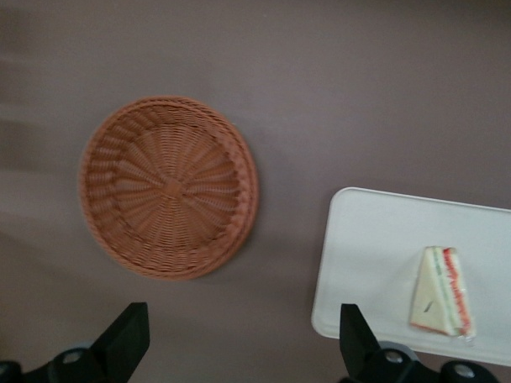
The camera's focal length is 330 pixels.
Input: To point the jaws dead-on at the round reddish-brown wicker basket at (x=169, y=181), how much should they move horizontally and vertically in the gripper's frame? Tell me briefly.
Output: It needs 15.9 centimeters to the left and 2.3 centimeters up.
Input: What advance is still needed to bring the fingertips level with the round reddish-brown wicker basket at (x=169, y=181)? Tell me briefly.
Output: Still 40.0 centimeters.
